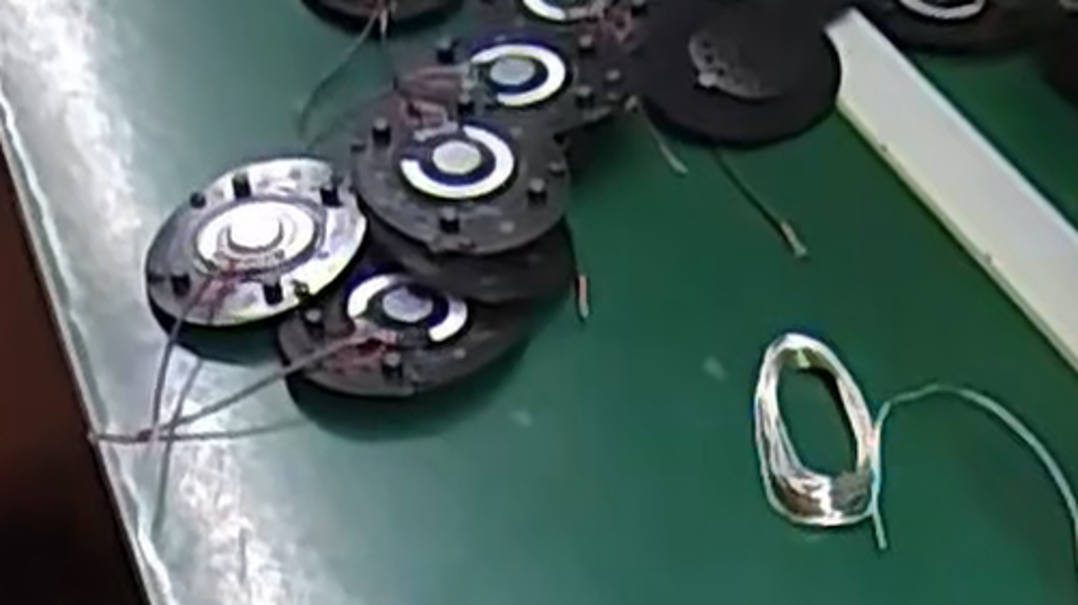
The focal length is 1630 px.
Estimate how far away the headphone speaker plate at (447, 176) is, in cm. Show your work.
Endpoints: (350, 159), (567, 209)
True size ≈ 7.4 cm
Size in the image = √((567 − 350)² + (209 − 159)²) = 223 px
Depth = focal length × true size / size in the image = 1630 × 7.4 / 223 = 54.1 cm
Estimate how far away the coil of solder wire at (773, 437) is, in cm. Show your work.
Endpoints: (811, 336), (811, 530)
True size ≈ 5.8 cm
Size in the image = 530 − 336 = 194 px
Depth = focal length × true size / size in the image = 1630 × 5.8 / 194 = 48.7 cm
